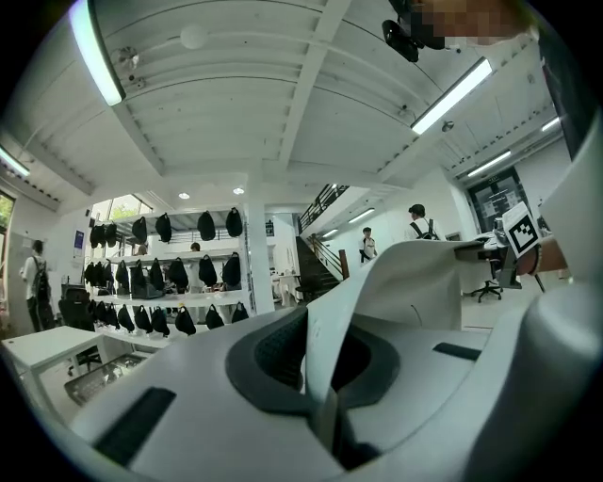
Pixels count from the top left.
The depth of point (x=312, y=163) is 2.22 meters.
Of point (x=187, y=257) and point (x=270, y=136), the one sitting further away is point (x=270, y=136).
The depth of point (x=292, y=241) is 3.84 meters.
The vector from point (x=187, y=257) to point (x=292, y=241) has a length of 2.90 meters.
The range from the camera to point (x=239, y=159) is 1.84 meters.
